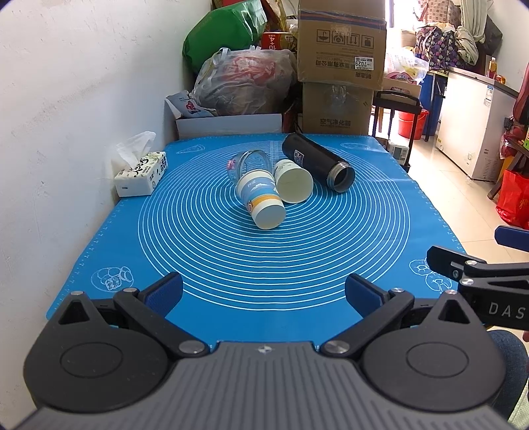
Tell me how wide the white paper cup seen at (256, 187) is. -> 2.2 inches
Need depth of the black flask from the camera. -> 17.7 inches
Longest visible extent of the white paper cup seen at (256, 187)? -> 4.0 inches
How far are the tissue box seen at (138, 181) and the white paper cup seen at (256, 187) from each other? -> 10.6 inches
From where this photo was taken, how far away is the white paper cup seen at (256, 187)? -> 15.4 inches
